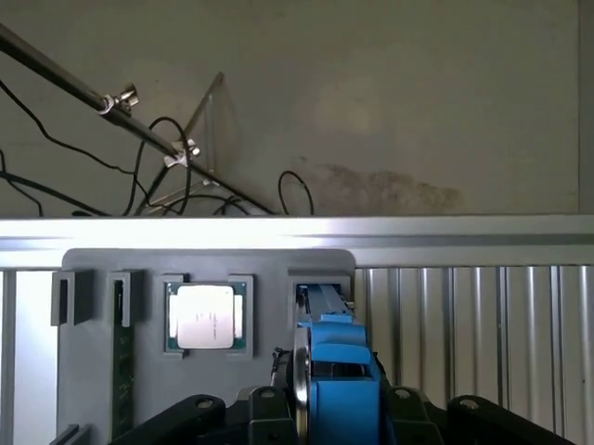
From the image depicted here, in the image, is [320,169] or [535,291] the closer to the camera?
[535,291]

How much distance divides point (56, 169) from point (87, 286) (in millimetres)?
1066

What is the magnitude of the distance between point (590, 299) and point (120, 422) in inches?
13.60

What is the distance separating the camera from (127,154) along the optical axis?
110.7 centimetres

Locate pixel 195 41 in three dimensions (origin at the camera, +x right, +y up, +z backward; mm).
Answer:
(-308, 568, -1107)

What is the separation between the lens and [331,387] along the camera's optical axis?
108 millimetres

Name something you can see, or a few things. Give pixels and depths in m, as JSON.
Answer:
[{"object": "chip", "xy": [207, 315], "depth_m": 0.242}, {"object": "holder", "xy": [87, 371], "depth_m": 0.252}, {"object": "ribbed desk", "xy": [464, 315], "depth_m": 0.268}, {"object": "disk", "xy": [340, 357], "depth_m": 0.114}]

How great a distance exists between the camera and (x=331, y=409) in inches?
4.22

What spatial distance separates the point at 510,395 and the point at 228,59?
1112 millimetres

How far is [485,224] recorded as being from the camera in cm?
26.8

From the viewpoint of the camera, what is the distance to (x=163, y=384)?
0.254m

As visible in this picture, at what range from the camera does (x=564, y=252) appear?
26.9cm

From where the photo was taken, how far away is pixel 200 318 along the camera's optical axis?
0.793ft

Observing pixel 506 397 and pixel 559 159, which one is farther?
pixel 559 159

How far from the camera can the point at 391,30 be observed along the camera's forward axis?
3.696 ft

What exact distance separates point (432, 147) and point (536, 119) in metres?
0.346

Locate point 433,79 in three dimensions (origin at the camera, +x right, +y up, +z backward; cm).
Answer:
(42.6, 45.8, -112.4)

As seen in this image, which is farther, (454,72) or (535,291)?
(454,72)
